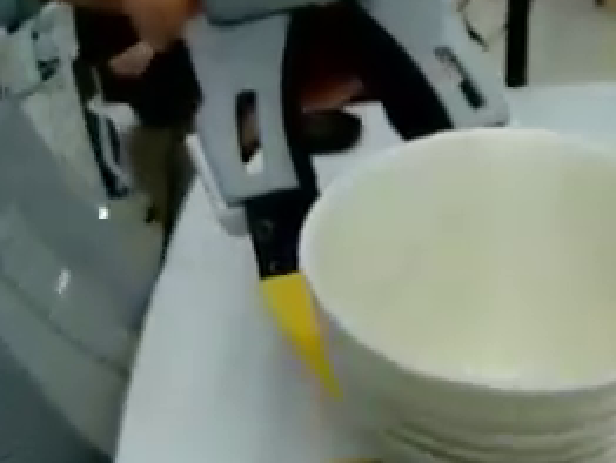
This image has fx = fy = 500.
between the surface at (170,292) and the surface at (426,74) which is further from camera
The surface at (170,292).
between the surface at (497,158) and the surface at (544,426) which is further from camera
The surface at (497,158).
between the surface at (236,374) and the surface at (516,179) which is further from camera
The surface at (236,374).
